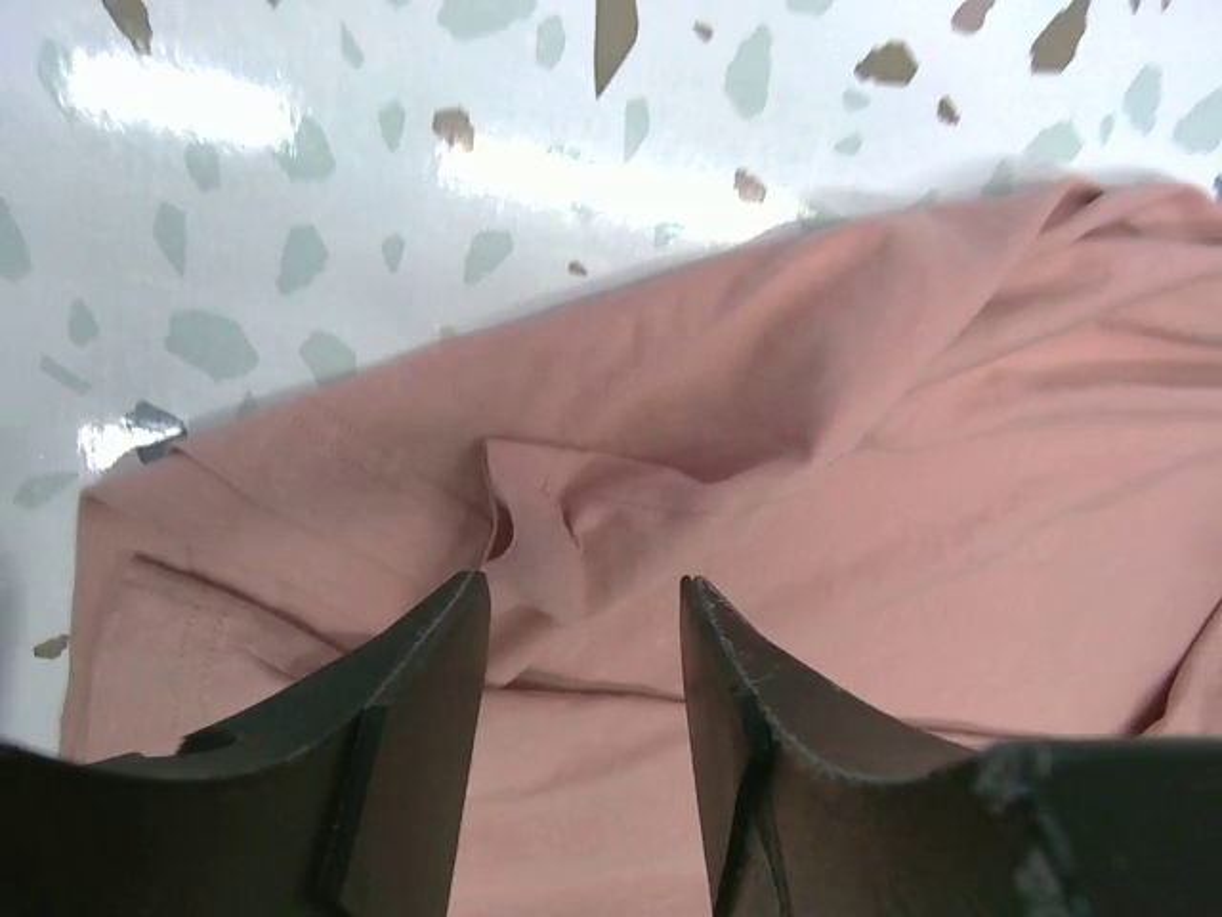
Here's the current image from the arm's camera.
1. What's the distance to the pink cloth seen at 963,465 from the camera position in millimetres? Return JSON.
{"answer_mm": 251}
